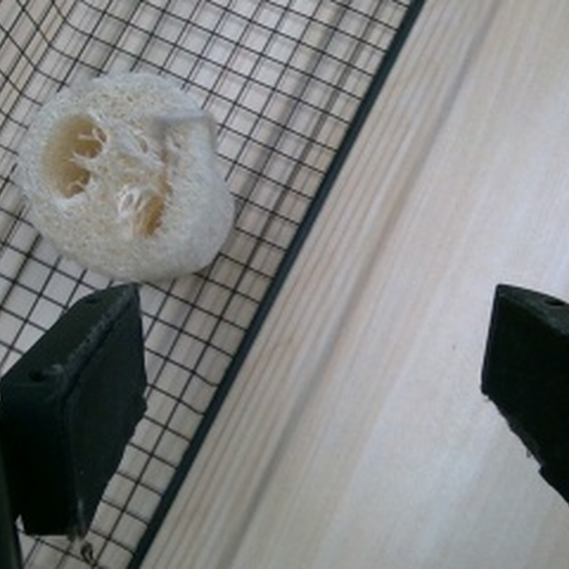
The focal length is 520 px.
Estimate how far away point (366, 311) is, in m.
0.226
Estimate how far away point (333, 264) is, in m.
0.228
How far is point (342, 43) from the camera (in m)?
0.240
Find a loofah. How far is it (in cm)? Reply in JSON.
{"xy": [124, 178], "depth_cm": 15.1}
